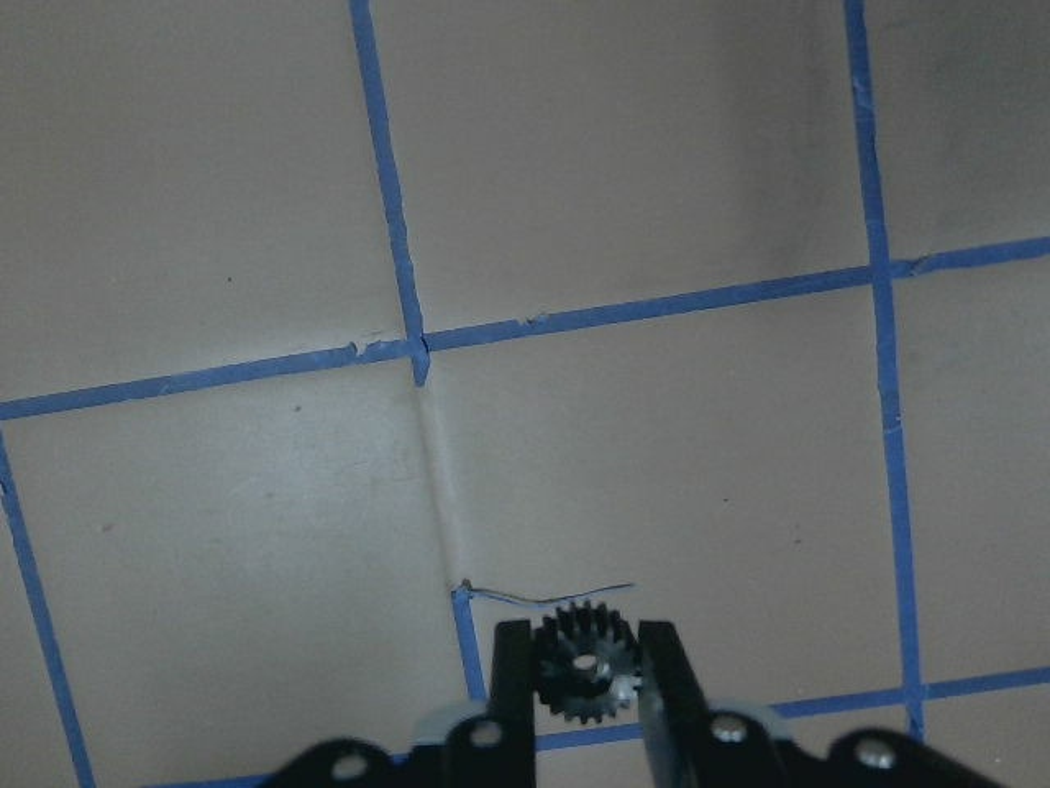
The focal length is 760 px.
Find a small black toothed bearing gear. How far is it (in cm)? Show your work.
Location: (584, 647)
Edge pixels: (586, 603), (586, 721)
Apparent span = 721 - 603 = 118 px
Actual span ~ 2.2 cm
Distance = focal length * actual span / apparent span = 760 * 2.2 / 118 = 14.2 cm
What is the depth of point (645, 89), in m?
0.39
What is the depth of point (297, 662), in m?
0.44
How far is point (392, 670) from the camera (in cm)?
43.7
